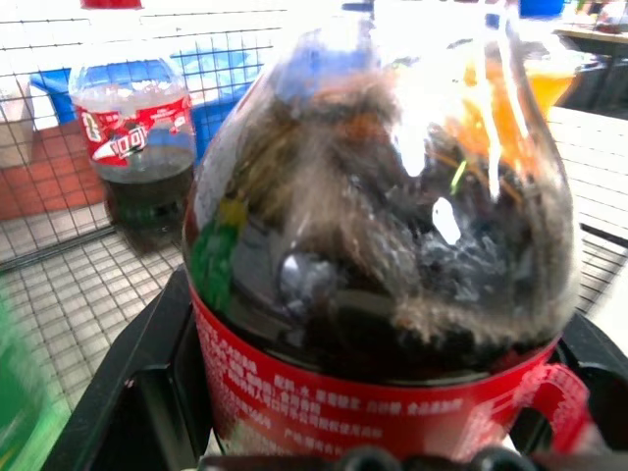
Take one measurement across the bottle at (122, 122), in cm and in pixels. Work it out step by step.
Actual span ≈ 6.2 cm
Endpoints: (84, 135), (189, 102)
Span in the image = √((189 - 84)² + (135 - 102)²) = 110 px
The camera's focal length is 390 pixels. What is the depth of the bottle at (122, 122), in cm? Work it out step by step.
Depth = focal length × actual span / span in the image = 390 × 6.2 / 110 = 22.0 cm
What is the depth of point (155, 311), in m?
0.069
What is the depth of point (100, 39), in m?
0.210
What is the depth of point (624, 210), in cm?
35.6
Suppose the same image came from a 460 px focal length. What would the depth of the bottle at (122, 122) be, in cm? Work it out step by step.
Depth = focal length × actual span / span in the image = 460 × 6.2 / 110 = 25.9 cm
